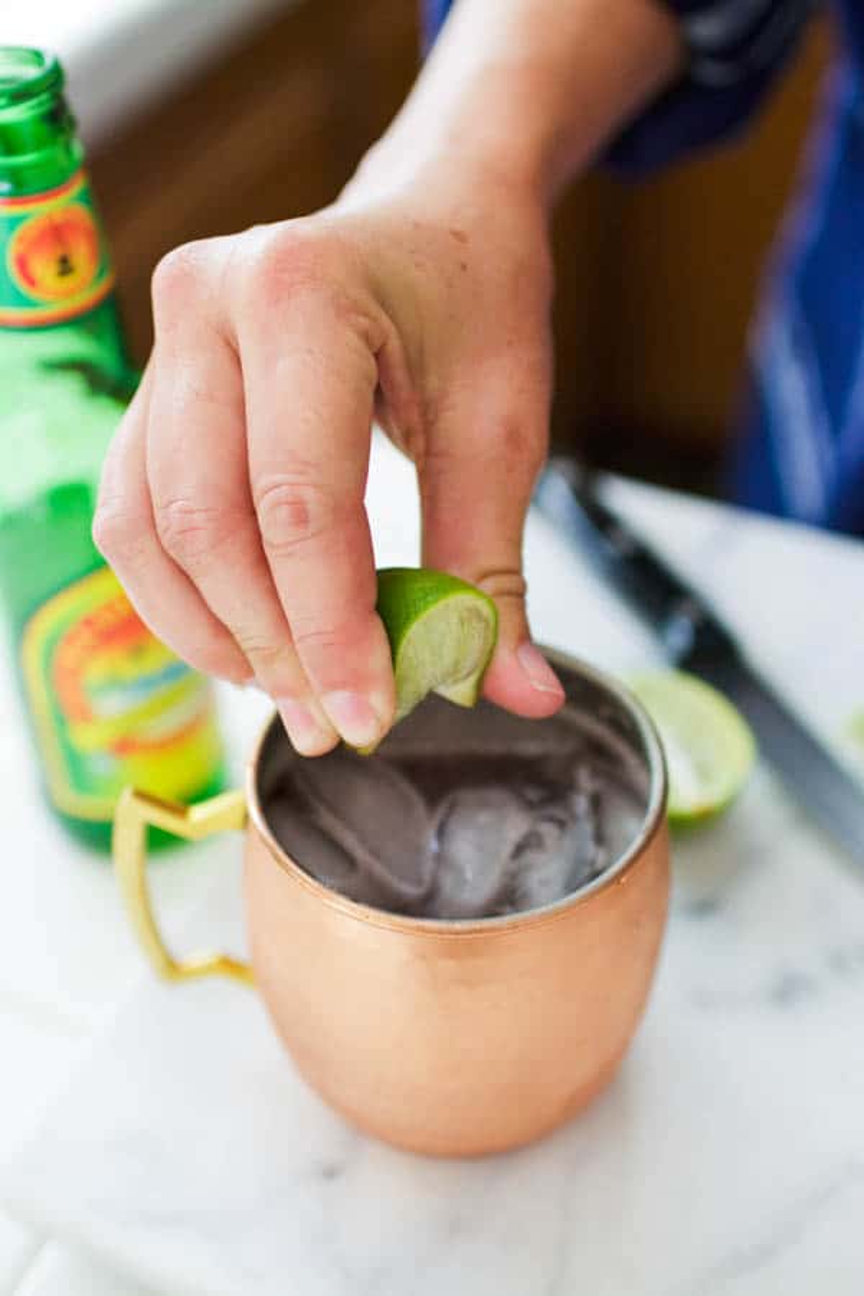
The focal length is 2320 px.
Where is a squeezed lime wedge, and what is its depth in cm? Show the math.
Pixel: (435, 635)
Endpoints: (416, 568), (457, 704)
Size in pixels = sqrt((457 - 416)**2 + (704 - 568)**2) = 142 px
Physical size ~ 3.0 cm
Depth = focal length * physical size / size in pixels = 2320 * 3.0 / 142 = 49.0 cm
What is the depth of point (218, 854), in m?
0.62
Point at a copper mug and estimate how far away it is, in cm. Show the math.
Pixel: (438, 981)
Endpoints: (136, 925), (645, 990)
Size in pixels = sqrt((645 - 136)**2 + (990 - 925)**2) = 513 px
Physical size ~ 10.9 cm
Depth = focal length * physical size / size in pixels = 2320 * 10.9 / 513 = 49.3 cm
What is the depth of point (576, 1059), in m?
0.50
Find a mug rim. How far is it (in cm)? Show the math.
Pixel: (509, 918)
Endpoints: (295, 880), (667, 785)
Size in pixels = sqrt((667 - 295)**2 + (880 - 785)**2) = 384 px
Physical size ~ 7.9 cm
Depth = focal length * physical size / size in pixels = 2320 * 7.9 / 384 = 47.7 cm
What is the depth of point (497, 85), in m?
0.62
